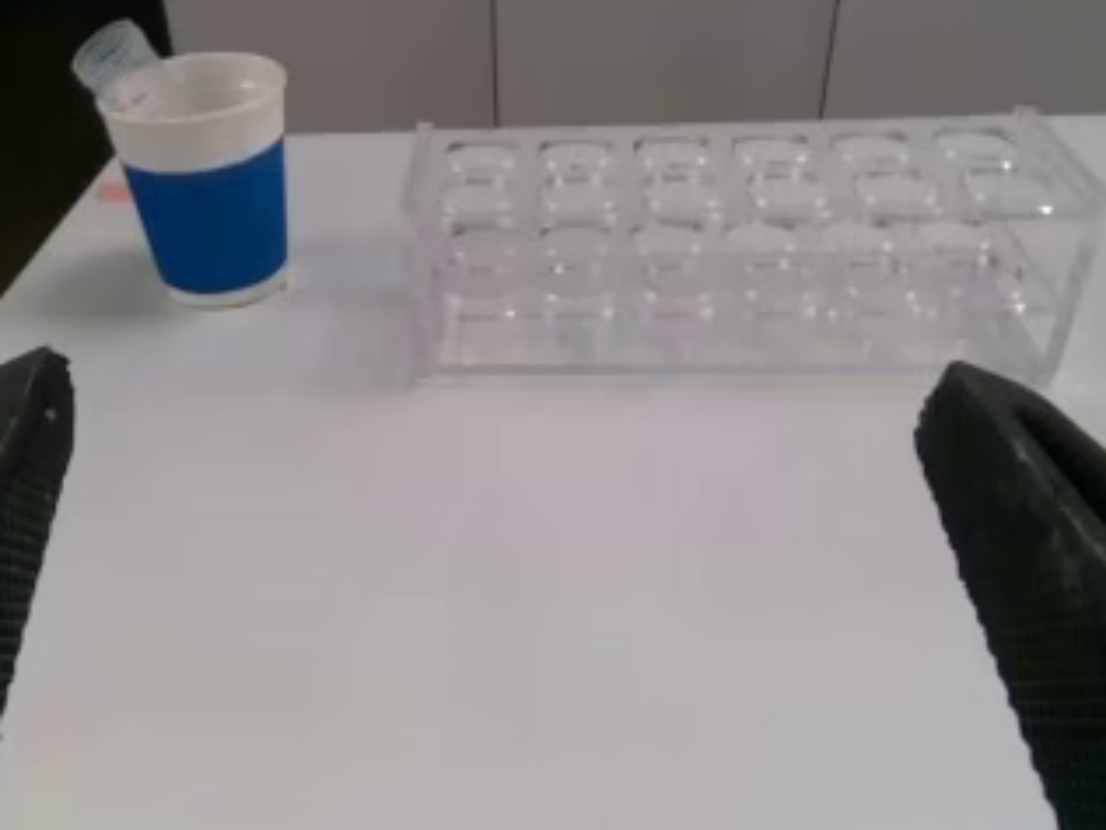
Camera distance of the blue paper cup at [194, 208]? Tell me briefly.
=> About 46.8 centimetres.
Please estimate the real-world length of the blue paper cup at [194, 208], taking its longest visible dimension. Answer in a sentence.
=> I'd say 10.8 centimetres.
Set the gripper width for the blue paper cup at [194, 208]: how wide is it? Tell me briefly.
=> Looks like 6.5 centimetres.
